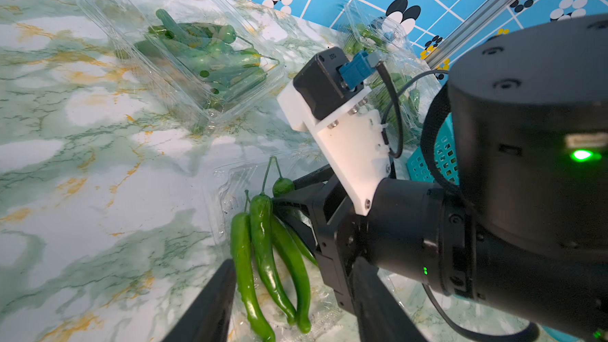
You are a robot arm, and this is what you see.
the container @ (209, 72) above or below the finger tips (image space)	above
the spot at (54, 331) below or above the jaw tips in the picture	below
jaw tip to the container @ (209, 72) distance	18.9 centimetres
